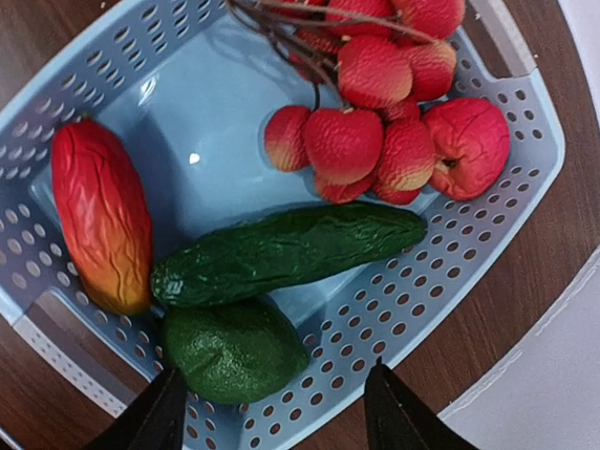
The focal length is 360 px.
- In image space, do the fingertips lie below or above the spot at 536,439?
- above
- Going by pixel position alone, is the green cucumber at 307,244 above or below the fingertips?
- above
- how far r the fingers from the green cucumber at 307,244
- 10.3 centimeters
